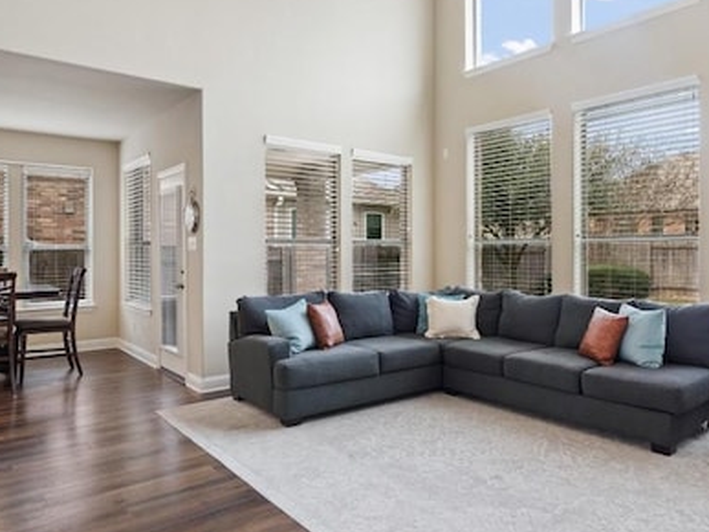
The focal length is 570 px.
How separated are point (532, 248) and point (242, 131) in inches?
122

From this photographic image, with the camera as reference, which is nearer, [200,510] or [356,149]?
[200,510]

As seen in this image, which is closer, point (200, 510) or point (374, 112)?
point (200, 510)

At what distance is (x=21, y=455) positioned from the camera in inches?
153

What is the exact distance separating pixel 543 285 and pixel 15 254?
615 cm

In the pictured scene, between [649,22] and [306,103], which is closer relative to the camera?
[649,22]

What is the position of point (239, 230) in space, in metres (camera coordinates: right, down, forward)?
(-1.06, -0.34, 5.51)

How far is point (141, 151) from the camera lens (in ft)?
22.7

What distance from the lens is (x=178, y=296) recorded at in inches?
239

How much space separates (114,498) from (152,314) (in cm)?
371

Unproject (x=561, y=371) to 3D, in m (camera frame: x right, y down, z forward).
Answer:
(1.48, 0.75, 3.95)

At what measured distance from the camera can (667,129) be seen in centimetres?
458

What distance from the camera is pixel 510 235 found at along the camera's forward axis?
6007 millimetres

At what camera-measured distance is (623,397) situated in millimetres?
3570

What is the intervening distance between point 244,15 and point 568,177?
3442mm

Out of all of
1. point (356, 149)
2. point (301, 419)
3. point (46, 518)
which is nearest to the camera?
point (46, 518)

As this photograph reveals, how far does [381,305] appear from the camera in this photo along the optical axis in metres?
5.48

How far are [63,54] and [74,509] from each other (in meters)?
3.33

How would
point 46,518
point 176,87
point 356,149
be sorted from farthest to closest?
point 356,149 → point 176,87 → point 46,518

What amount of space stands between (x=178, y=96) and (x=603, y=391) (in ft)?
14.6

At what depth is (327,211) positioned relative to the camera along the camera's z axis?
20.1ft

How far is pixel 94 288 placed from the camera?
7.76m

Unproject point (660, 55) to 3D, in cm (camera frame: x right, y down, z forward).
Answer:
(260, -178, 456)
